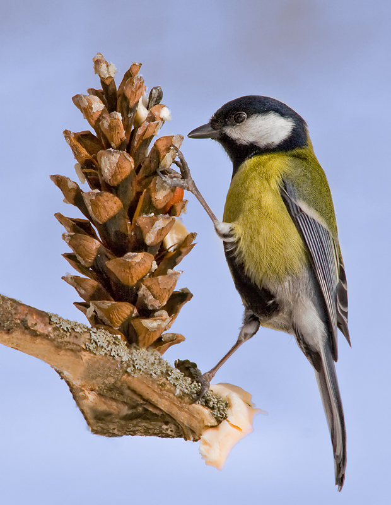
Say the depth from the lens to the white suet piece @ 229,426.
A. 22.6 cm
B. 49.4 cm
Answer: A. 22.6 cm
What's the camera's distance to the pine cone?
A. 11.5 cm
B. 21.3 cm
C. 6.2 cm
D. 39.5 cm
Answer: B. 21.3 cm
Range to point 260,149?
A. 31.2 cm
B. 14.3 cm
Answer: A. 31.2 cm
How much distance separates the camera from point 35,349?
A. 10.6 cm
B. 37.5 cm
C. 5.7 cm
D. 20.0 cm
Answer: D. 20.0 cm
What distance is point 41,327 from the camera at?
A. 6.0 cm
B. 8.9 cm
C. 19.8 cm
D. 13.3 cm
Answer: C. 19.8 cm
